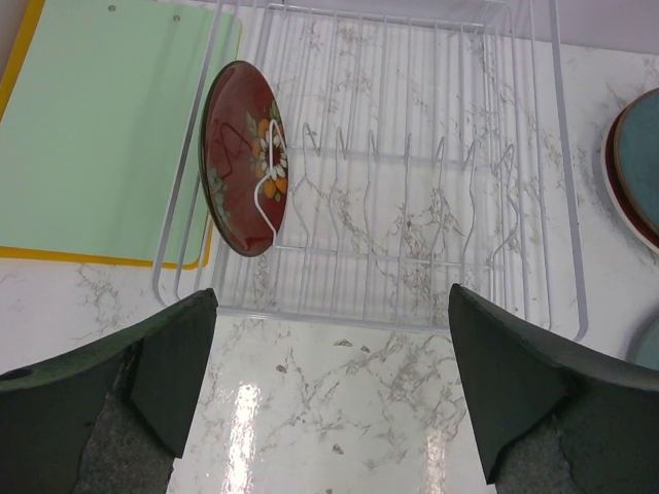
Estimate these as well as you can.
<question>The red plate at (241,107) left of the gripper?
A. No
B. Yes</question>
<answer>B</answer>
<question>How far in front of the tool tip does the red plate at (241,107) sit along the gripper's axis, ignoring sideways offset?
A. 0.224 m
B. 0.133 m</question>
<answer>A</answer>
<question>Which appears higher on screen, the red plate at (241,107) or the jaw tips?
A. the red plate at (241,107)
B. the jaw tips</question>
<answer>A</answer>
